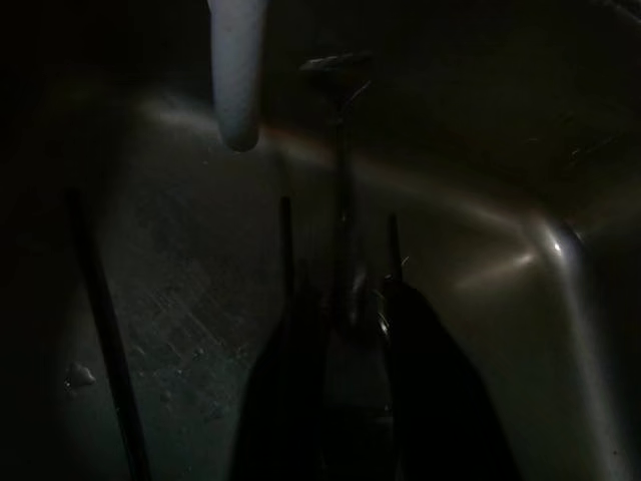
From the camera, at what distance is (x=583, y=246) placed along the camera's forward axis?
1.187ft

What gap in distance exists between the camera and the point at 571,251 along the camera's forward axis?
0.370 metres
